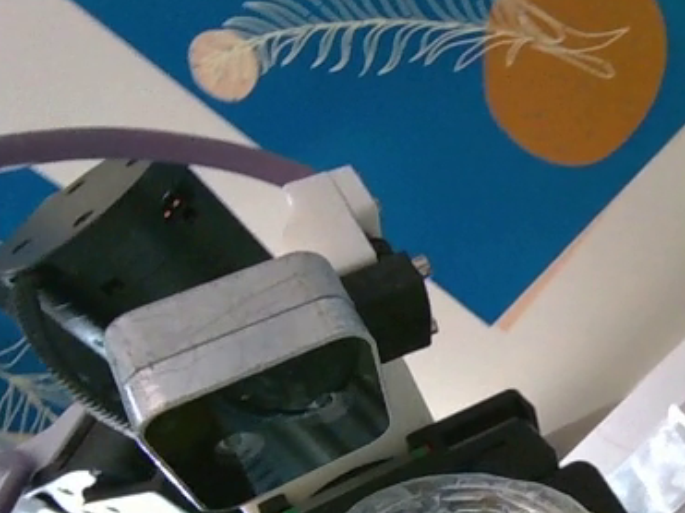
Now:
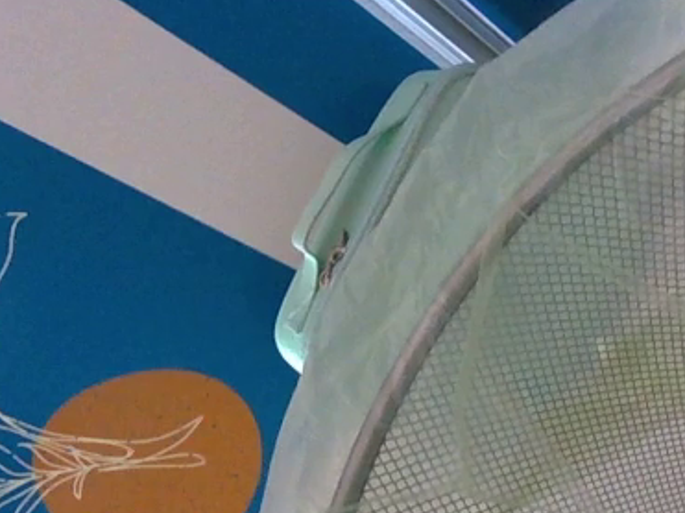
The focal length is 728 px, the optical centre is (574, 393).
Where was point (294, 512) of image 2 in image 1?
out of view
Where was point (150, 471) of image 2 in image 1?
[568, 65]
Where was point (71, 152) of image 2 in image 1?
out of view
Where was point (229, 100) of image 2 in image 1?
out of view
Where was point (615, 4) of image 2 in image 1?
out of view
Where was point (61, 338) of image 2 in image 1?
out of view
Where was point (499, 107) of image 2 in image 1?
out of view
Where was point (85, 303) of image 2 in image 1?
out of view
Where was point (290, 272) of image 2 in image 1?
out of view
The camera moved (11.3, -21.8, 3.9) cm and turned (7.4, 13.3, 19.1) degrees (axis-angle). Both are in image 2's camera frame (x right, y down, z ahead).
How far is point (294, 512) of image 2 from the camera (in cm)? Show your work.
Same point in image 1: out of view, so can't triangulate
Depth ≈ 21.9 cm
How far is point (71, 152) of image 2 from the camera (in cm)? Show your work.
Same point in image 1: out of view, so can't triangulate
Depth ≈ 48.4 cm
